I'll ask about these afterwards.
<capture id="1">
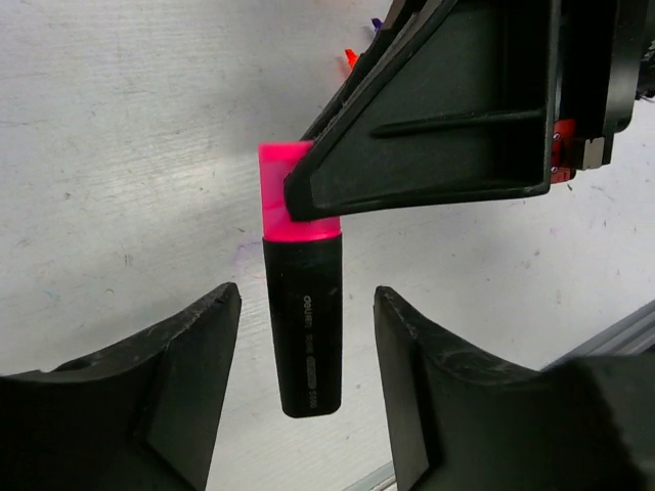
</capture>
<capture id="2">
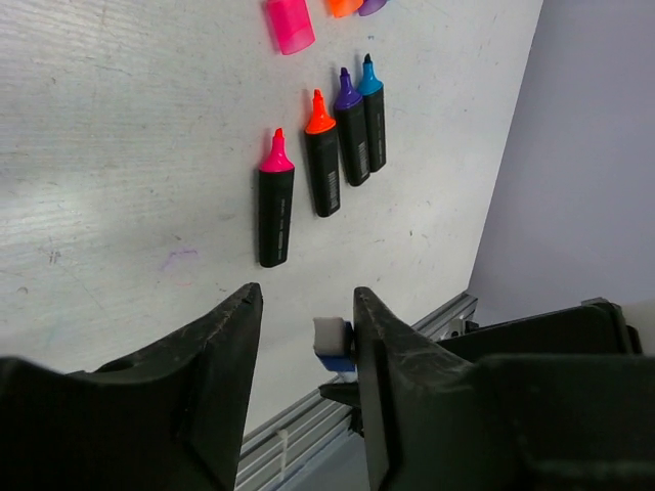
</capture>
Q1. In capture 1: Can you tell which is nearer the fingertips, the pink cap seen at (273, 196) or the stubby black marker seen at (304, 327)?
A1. The stubby black marker

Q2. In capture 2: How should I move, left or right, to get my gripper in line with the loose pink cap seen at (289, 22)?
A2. Left

